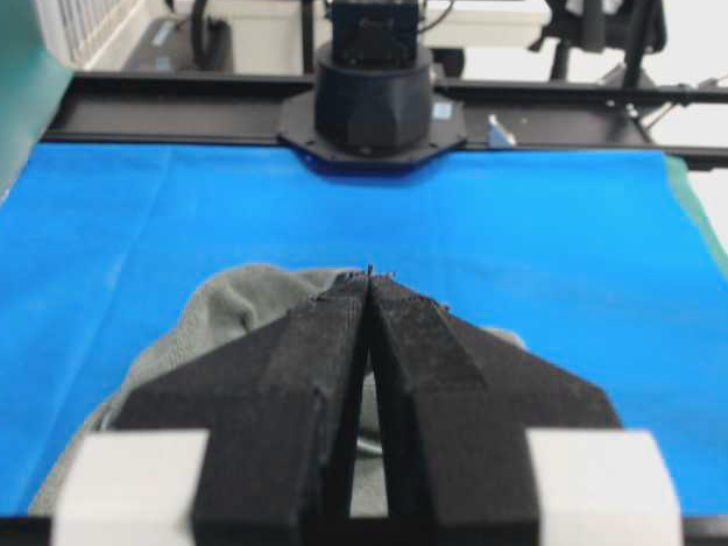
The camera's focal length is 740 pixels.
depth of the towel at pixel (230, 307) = 21 inches
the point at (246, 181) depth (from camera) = 30 inches
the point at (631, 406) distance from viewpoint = 19 inches
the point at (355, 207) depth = 28 inches
